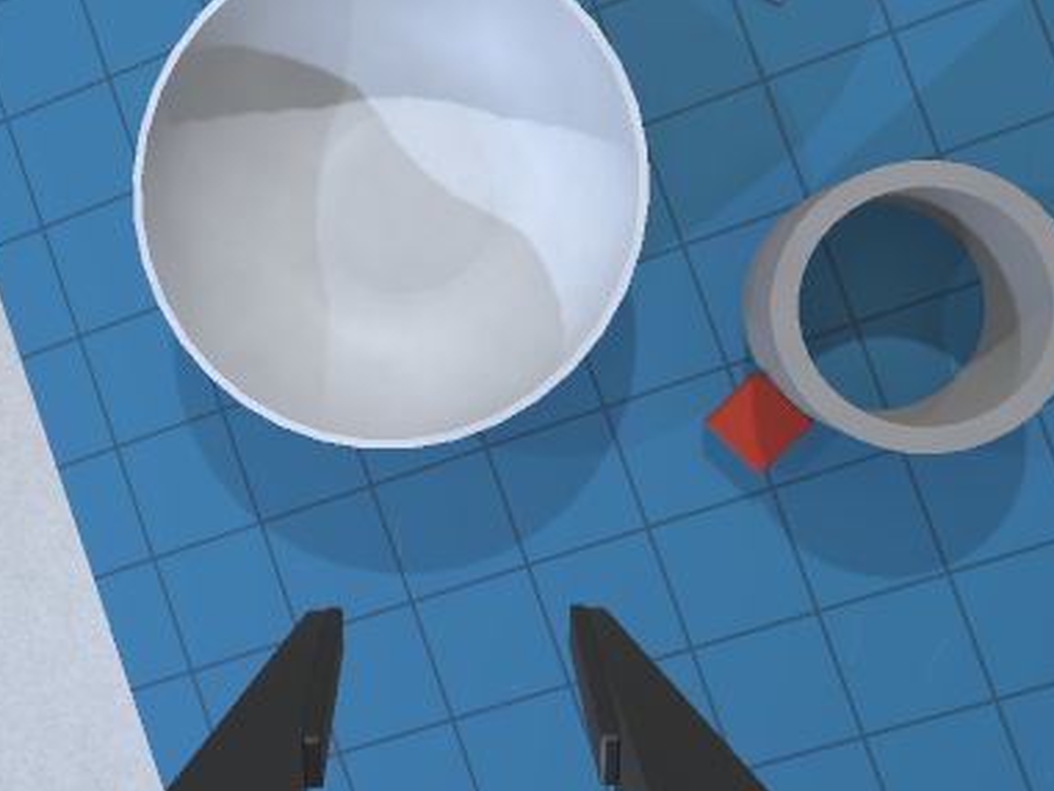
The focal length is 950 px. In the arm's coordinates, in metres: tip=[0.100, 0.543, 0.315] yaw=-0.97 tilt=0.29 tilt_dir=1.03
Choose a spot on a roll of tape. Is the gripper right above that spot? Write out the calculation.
Roll of tape: pixel (1013, 308)
Going straight down, the gripper lands at: (518, 433)
Error right in the picture ≈ 0.168 m
Error up in the picture ≈ 0.045 m
Picture right, in the arm's axes = (cos(yaw), sin(yaw)) = (cos(-0.97), sin(-0.97)) = (0.565, -0.825)
Picture up, in the arm's axes = (-sin(yaw), cos(yaw)) = (0.825, 0.565)
Move = error right * picture right + error up * picture up = 0.168 * (0.565, -0.825) + 0.045 * (0.825, 0.565) = (0.132, -0.113) m
Target = tip + move = (0.100, 0.543) + (0.132, -0.113) = (0.232, 0.430) m
Distance to move = sqrt(0.132^2 + (-0.113)^2) = 0.174 m
Lined up (within 0.02 m)? 0.174 >= 0.02, so no
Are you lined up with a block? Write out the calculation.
Block: pixel (759, 421)
Going straight down, the gripper lands at: (518, 433)
Error right in the picture ≈ 0.087 m
Error up in the picture ≈ 0.006 m
Picture right, in the arm's axes = (cos(yaw), sin(yaw)) = (cos(-0.97), sin(-0.97)) = (0.565, -0.825)
Picture up, in the arm's axes = (-sin(yaw), cos(yaw)) = (0.825, 0.565)
Move = error right * picture right + error up * picture up = 0.087 * (0.565, -0.825) + 0.006 * (0.825, 0.565) = (0.054, -0.068) m
Target = tip + move = (0.100, 0.543) + (0.054, -0.068) = (0.154, 0.475) m
Distance to move = sqrt(0.054^2 + (-0.068)^2) = 0.087 m
Lined up (within 0.02 m)? 0.087 >= 0.02, so no
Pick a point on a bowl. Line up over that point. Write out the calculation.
Bowl: pixel (391, 186)
Going straight down, the gripper lands at: (518, 433)
Error right in the picture ≈ -0.047 m
Error up in the picture ≈ 0.095 m
Picture right, in the arm's axes = (cos(yaw), sin(yaw)) = (cos(-0.97), sin(-0.97)) = (0.565, -0.825)
Picture up, in the arm's axes = (-sin(yaw), cos(yaw)) = (0.825, 0.565)
Move = error right * picture right + error up * picture up = -0.047 * (0.565, -0.825) + 0.095 * (0.825, 0.565) = (0.052, 0.092) m
Target = tip + move = (0.100, 0.543) + (0.052, 0.092) = (0.152, 0.635) m
Distance to move = sqrt(0.052^2 + 0.092^2) = 0.106 m
Lined up to begin with (within 0.02 m)? 0.106 >= 0.02, so no
